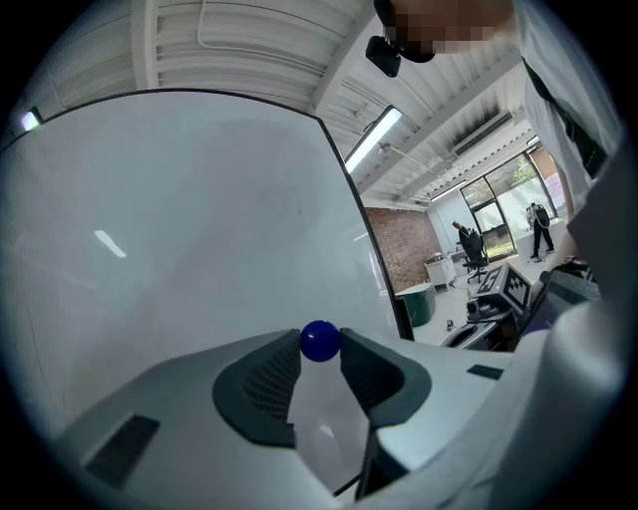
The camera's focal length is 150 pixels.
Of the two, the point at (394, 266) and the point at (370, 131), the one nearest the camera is the point at (370, 131).
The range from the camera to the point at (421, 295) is 2.70 meters.
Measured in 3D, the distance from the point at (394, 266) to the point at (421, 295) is 1.19 meters.
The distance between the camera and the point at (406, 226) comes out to 4.76 meters.
